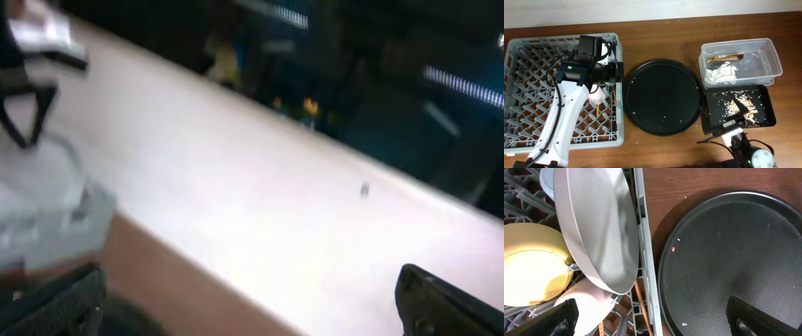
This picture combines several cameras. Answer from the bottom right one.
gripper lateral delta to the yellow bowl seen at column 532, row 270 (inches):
6.1 left
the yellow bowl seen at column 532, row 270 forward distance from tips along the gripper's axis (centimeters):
9.1
